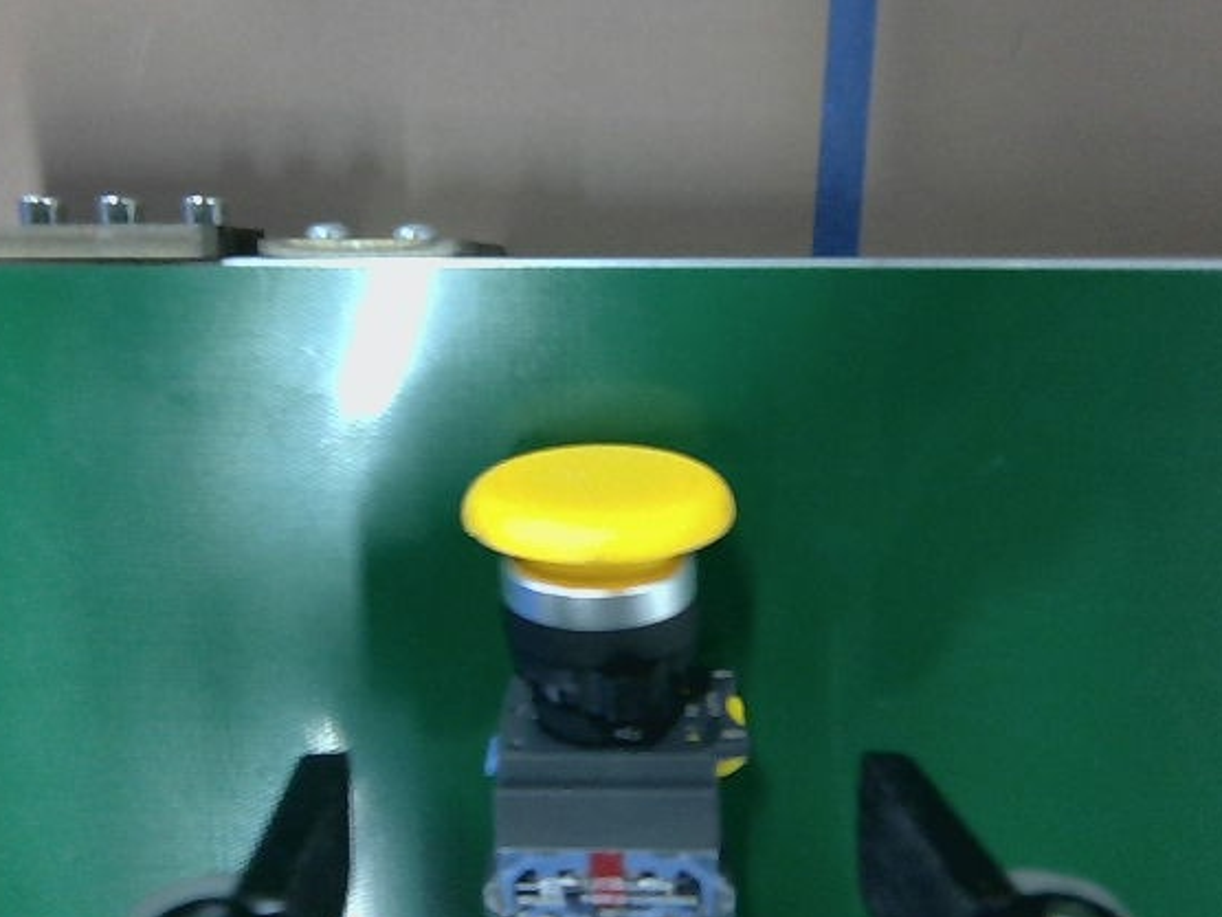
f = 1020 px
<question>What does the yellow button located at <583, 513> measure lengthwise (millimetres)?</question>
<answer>41 millimeters</answer>
